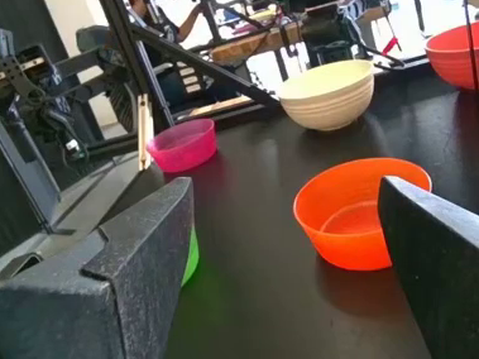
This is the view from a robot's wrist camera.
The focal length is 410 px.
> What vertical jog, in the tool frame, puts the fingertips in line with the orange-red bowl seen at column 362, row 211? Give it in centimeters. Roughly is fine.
17 down
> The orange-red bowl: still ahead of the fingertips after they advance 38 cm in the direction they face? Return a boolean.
false
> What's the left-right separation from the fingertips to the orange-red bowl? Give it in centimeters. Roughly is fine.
9 right
